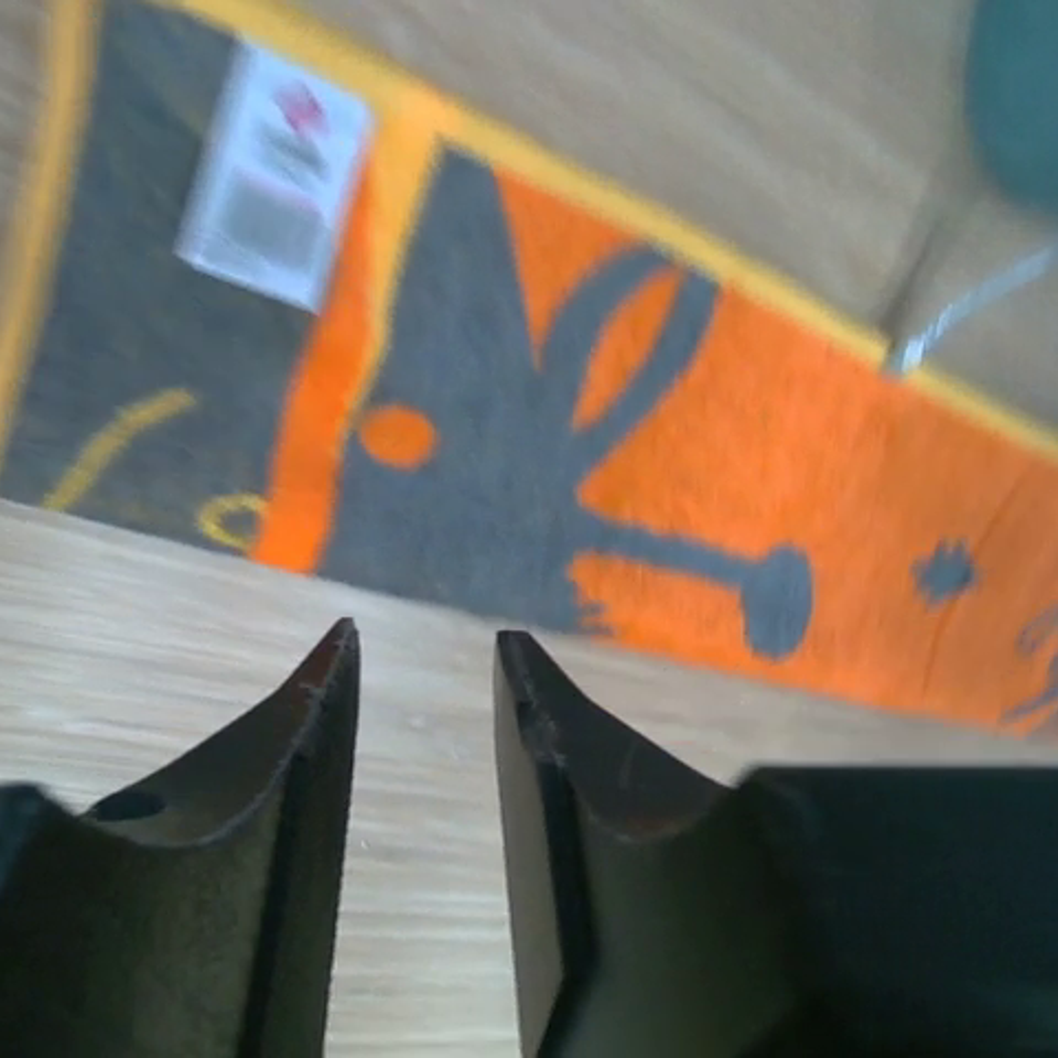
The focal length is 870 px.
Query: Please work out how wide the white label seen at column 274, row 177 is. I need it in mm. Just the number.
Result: 33
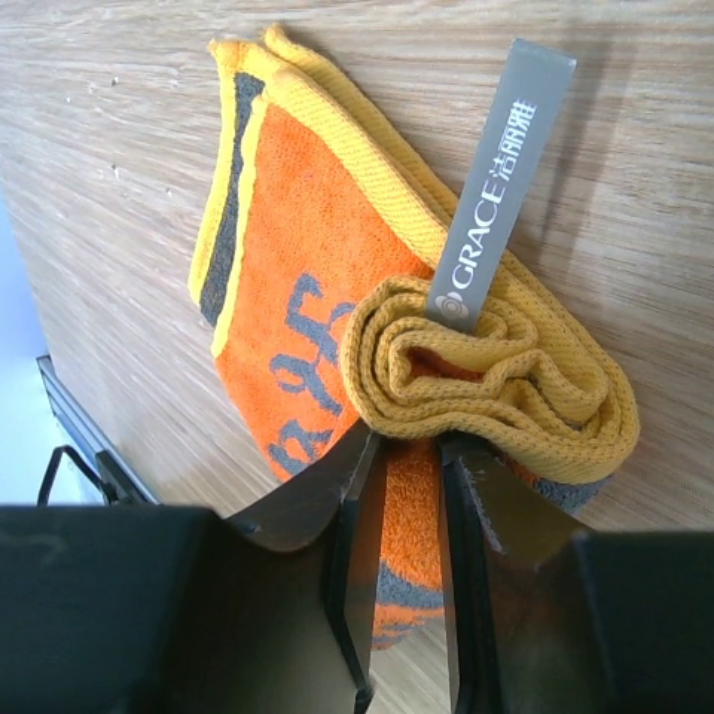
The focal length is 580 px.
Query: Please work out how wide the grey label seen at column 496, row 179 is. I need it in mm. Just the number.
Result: 11
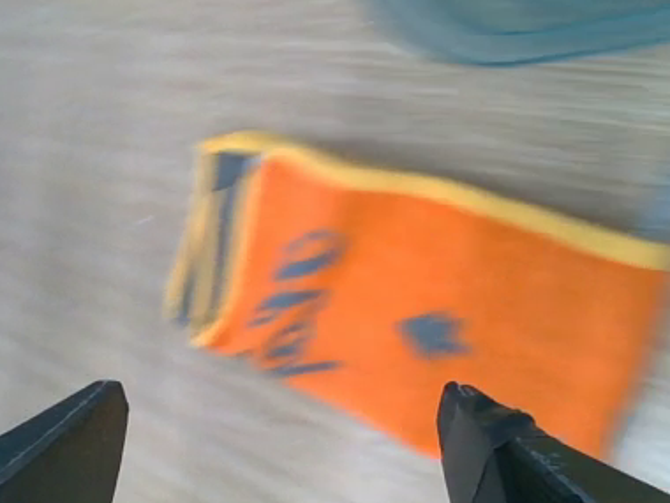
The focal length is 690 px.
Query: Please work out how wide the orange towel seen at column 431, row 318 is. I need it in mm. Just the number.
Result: 129
